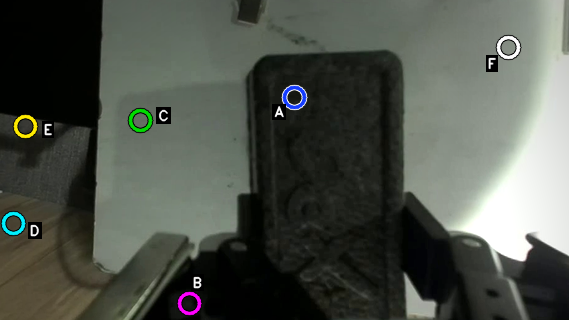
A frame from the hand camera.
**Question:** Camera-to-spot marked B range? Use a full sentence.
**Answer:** Seen from the camera, the spot marked B lies at a depth of 11.2 cm.

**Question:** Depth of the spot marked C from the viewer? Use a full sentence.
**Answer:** The scene depth at the spot marked C is 22.0 cm.

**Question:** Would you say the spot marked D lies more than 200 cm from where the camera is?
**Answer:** no

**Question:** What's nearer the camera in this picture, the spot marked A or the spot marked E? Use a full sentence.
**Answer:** Between the spot marked A and the spot marked E, the lens is nearest to the spot marked A.

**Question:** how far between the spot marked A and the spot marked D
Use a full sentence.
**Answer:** The direct distance between the spot marked A and the spot marked D works out to 105.0 cm.

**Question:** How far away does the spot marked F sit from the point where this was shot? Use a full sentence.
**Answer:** The spot marked F lies at roughly 20.9 cm from the camera.

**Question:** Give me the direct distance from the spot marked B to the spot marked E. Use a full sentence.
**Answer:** Going straight from the spot marked B to the spot marked E covers 126.0 cm.

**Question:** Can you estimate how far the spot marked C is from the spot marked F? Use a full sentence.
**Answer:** The actual distance between the spot marked F and the spot marked C is close to 17.2 cm.

